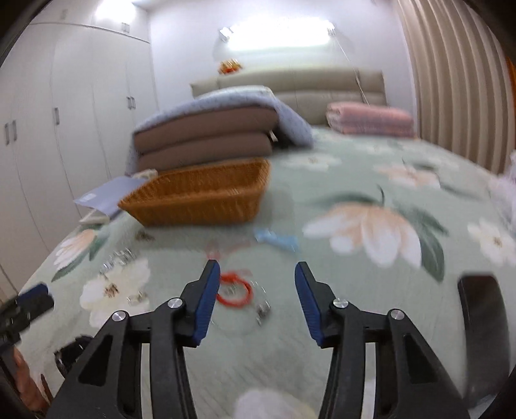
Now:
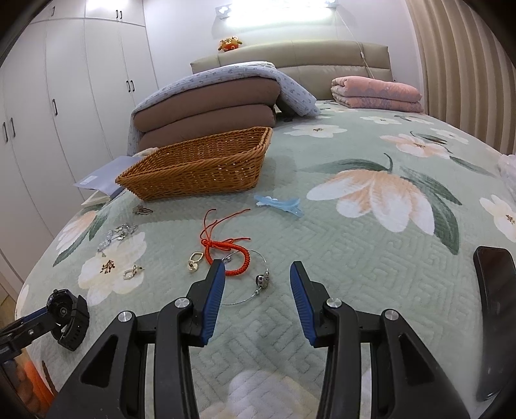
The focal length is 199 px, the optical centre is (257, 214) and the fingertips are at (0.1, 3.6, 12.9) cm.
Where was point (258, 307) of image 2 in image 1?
[260, 335]
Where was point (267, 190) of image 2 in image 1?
[266, 224]
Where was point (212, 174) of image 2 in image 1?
[213, 206]
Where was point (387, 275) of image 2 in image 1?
[375, 306]
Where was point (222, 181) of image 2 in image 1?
[222, 213]
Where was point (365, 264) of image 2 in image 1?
[356, 297]
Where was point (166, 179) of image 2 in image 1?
[168, 207]
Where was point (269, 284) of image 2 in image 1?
[269, 313]
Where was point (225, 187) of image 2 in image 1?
[225, 219]
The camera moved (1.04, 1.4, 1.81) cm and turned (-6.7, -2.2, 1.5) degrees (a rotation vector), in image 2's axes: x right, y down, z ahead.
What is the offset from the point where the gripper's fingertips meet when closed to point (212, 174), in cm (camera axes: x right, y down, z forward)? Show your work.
In image 1: (213, 206)
Lens distortion: too large to triangulate
Depth ≈ 26.9 cm
Right of the camera ≈ -6.4 cm
Down from the camera ≈ -5.6 cm
From the fingertips = (right, down, depth) - fingertips = (-6.4, -5.6, 26.9) - (0.1, 3.6, 12.9) = (-6.5, -9.2, 14.0) cm
Would the fingertips close on that exact spot? no
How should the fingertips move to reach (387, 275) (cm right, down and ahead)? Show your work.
In image 1: (375, 306)
Lens distortion: too large to triangulate
Depth ≈ 13.5 cm
Right of the camera ≈ 10.9 cm
Down from the camera ≈ 5.1 cm
From the fingertips = (right, down, depth) - fingertips = (10.9, 5.1, 13.5) - (0.1, 3.6, 12.9) = (10.8, 1.5, 0.6) cm
Would the fingertips close on that exact spot? no
